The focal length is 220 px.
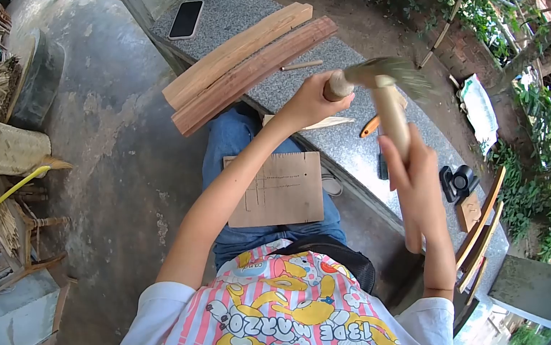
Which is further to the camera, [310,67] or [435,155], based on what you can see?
[310,67]

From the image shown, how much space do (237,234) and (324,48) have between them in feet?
1.702

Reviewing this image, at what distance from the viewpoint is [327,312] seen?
0.230 m

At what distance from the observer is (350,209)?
108.8 cm

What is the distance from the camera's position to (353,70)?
214 millimetres

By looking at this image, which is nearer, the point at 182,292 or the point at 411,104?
the point at 182,292

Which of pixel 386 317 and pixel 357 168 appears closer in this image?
pixel 386 317

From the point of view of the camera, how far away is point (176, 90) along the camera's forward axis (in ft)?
1.414

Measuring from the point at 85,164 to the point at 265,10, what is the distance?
4.389ft

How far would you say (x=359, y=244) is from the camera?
112.5 centimetres

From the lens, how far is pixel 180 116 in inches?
17.29

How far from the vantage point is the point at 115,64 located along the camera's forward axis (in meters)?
1.049

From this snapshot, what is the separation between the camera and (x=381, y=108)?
21.0 cm

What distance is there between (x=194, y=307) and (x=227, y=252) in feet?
0.964

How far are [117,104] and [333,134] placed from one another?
1.261 m

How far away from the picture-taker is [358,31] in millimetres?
1598

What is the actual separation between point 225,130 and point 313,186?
0.238 metres

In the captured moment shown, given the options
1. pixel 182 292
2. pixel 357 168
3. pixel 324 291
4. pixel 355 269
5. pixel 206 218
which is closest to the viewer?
pixel 182 292

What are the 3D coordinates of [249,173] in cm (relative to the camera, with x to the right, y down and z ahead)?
(-3.8, 0.1, 32.5)

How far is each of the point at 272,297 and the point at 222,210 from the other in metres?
0.150

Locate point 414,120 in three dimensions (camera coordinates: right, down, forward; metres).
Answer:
(0.388, -0.139, 0.511)

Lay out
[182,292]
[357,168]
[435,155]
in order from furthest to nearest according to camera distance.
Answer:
[357,168]
[182,292]
[435,155]

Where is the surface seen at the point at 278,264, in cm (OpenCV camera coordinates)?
(0.6, 14.4, 32.3)
